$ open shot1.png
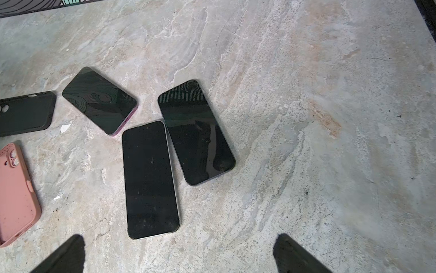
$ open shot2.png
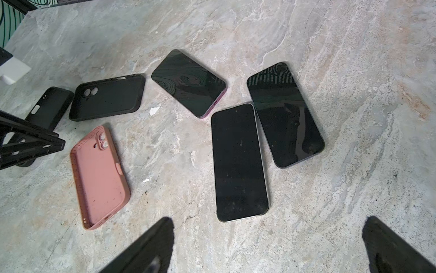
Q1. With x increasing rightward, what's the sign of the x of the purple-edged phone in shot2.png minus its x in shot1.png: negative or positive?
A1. positive

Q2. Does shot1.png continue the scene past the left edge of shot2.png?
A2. no

